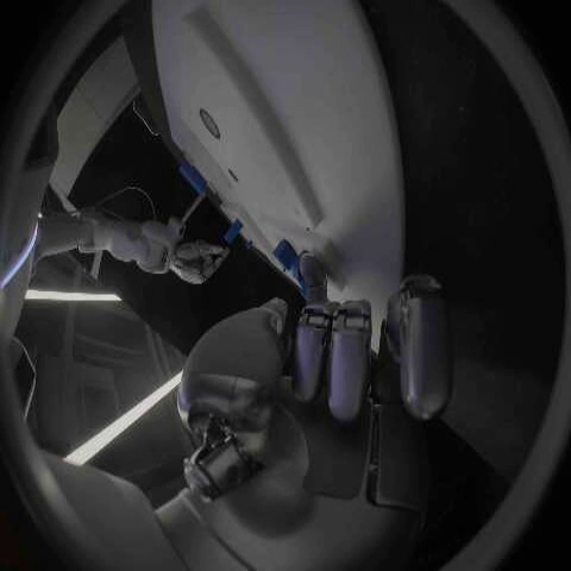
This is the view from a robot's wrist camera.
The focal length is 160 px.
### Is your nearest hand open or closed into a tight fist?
Open, fingers extended

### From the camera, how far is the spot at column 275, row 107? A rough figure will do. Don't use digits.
six centimetres

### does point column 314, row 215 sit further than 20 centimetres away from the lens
no

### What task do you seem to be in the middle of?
Handling a large pale panel

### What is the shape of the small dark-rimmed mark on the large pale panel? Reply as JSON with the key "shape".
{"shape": "oval"}

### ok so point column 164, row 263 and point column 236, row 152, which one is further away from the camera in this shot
point column 164, row 263

